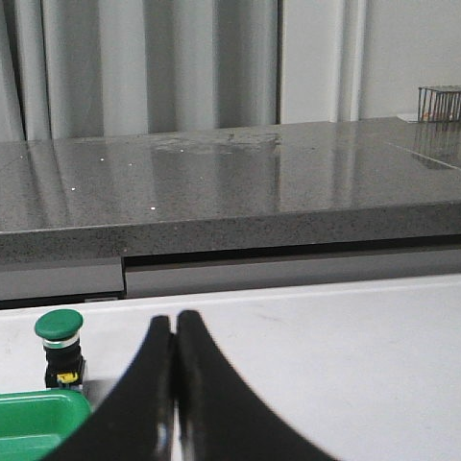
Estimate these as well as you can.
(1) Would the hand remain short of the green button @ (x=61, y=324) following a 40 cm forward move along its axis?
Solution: no
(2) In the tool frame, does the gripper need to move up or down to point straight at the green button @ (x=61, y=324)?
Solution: down
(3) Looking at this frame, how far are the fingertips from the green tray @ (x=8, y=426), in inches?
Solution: 12.4 in
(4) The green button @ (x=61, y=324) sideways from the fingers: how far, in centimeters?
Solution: 9.2 cm left
